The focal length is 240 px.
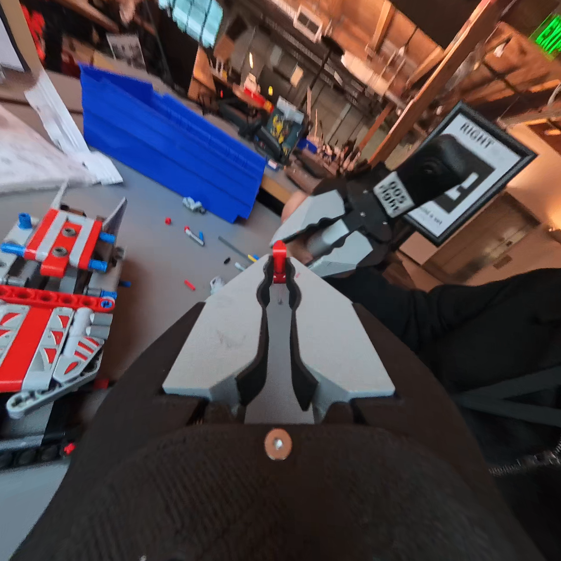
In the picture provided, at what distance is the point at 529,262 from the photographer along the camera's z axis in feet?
14.850

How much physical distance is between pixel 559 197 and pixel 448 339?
20.568ft

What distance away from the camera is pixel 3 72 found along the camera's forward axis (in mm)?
250

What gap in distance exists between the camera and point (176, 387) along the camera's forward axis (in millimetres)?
65

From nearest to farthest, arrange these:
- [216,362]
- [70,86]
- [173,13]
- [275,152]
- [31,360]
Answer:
1. [216,362]
2. [31,360]
3. [70,86]
4. [275,152]
5. [173,13]

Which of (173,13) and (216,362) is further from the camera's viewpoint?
(173,13)

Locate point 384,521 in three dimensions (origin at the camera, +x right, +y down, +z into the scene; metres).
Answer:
(0.018, 0.041, 0.040)

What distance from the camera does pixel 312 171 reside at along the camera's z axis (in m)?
1.118

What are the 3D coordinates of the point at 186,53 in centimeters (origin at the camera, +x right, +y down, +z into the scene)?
(-87.1, -210.1, 218.2)

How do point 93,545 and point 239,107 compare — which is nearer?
point 93,545

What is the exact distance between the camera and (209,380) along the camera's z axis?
67mm

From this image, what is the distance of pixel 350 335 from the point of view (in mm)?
81

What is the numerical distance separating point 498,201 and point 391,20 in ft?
13.086

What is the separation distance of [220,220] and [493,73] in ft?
18.442

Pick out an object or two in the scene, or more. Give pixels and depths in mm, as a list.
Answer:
- grey table (157, 258): 283 mm
- blue bin (170, 152): 379 mm

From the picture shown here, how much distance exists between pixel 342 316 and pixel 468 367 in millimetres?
322

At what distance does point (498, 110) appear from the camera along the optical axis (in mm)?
4086

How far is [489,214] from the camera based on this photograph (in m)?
4.890
